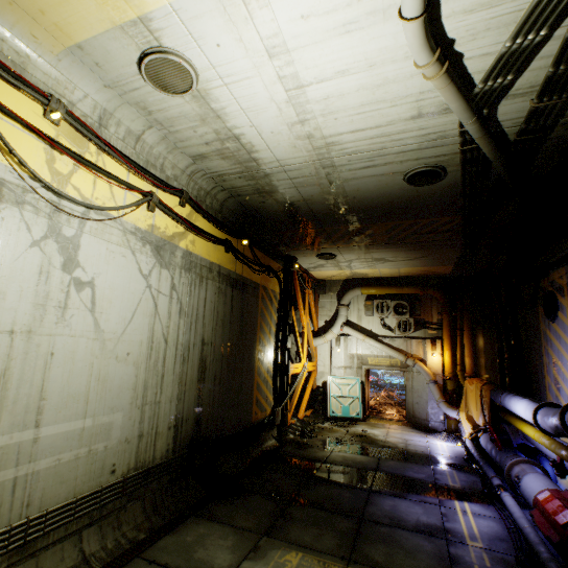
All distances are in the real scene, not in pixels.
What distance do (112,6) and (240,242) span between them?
652 cm

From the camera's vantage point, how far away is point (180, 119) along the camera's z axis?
19.1 ft

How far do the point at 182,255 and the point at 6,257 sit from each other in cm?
355

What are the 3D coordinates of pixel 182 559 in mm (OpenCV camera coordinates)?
(-1583, 4262, 5101)

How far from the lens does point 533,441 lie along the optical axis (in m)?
8.70

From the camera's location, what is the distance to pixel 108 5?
12.6ft

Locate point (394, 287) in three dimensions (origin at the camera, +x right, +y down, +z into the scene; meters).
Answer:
(5.46, 0.18, 16.96)

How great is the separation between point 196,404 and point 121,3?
7260 mm

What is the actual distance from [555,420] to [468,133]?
16.9 feet

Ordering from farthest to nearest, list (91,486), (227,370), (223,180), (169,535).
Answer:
(227,370) > (223,180) > (169,535) > (91,486)

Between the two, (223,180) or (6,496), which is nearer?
(6,496)

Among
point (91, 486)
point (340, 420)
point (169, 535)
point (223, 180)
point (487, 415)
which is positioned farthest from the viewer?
point (340, 420)

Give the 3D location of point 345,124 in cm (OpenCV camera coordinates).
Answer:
(105, -277, 587)

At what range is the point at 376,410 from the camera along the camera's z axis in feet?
61.5

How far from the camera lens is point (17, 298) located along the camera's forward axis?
4.13 meters

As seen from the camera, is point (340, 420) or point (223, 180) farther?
point (340, 420)

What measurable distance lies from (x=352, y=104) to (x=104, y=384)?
605 centimetres

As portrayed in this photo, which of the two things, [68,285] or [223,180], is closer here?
[68,285]

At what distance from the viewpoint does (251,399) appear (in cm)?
1044

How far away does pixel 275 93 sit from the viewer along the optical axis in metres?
5.18

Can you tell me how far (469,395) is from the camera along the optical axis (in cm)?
1370

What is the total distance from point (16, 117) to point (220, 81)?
2.76 meters

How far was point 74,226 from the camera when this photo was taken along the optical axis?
4.91 metres
